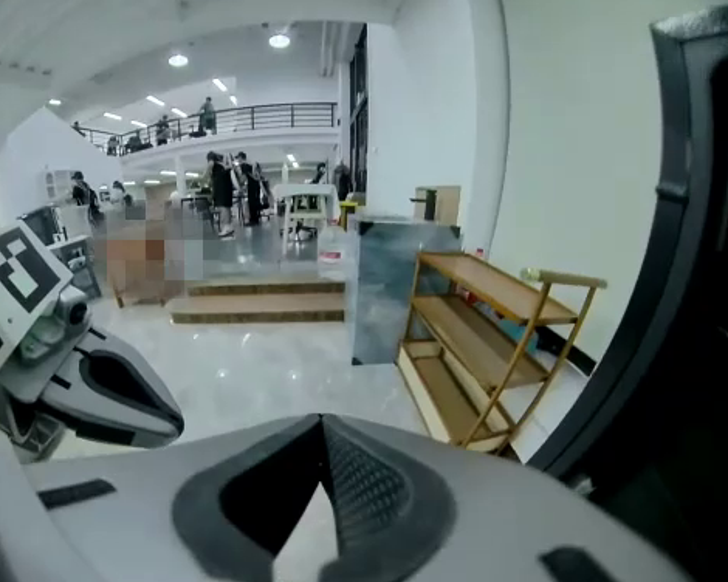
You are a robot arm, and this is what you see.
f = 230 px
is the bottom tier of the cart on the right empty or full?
looks empty

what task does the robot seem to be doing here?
unclear, no obvious task underway

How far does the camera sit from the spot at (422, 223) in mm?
1124 mm

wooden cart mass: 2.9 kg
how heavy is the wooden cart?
2.9 kg

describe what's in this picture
A wide-angle gripper view of a bright white indoor space with a tiered wooden cart on the right, low steps in the middle, and people in the background below and on a railed balcony.

